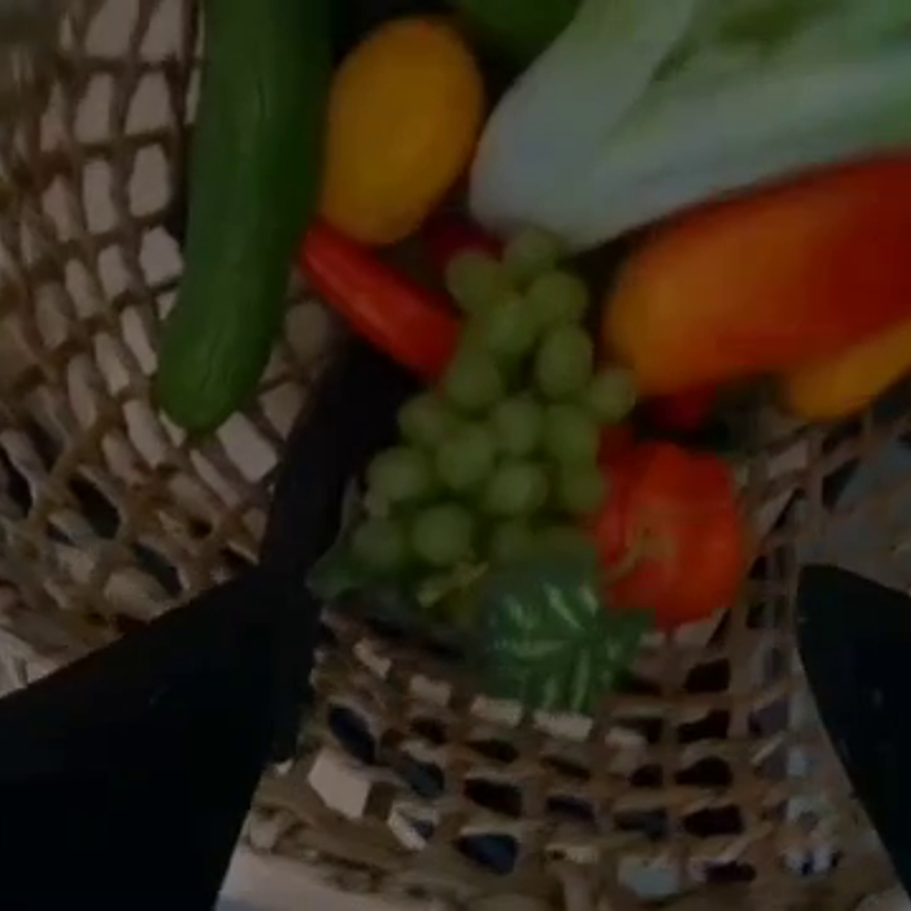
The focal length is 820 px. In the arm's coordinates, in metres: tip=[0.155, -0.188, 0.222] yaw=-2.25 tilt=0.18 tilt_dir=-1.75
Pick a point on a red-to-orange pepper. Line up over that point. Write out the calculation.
Red-to-orange pepper: at (398, 315)
Where the gripper would land: (426, 385)
Gap right in the picture: about -0.009 m
Gap up in the picture: about 0.024 m
Picture right, in the arm's axes = (cos(yaw), sin(yaw)) = (cos(-2.25), sin(-2.25)) = (-0.628, -0.778)
Picture up, in the arm's axes = (-sin(yaw), cos(yaw)) = (0.778, -0.628)
Move = gap right * picture right + gap up * picture up = -0.009 * (-0.628, -0.778) + 0.024 * (0.778, -0.628) = (0.024, -0.008) m
New position = tip + move = (0.155, -0.188) + (0.024, -0.008) = (0.179, -0.196) m
Length of the move = sqrt(0.024^2 + (-0.008)^2) = 0.025 m
Already lined up (within 0.02 m)? 0.025 >= 0.02, so no
